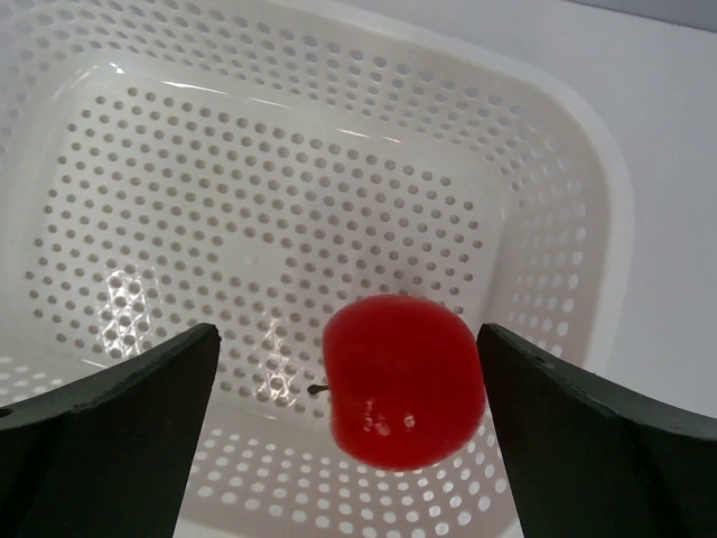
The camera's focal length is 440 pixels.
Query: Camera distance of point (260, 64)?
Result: approx. 24 centimeters
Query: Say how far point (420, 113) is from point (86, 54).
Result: approx. 20 centimeters
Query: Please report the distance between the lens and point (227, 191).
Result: approx. 27 centimeters
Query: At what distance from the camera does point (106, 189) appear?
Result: approx. 27 centimeters
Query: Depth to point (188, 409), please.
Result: approx. 12 centimeters
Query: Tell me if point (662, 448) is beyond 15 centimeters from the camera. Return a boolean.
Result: false
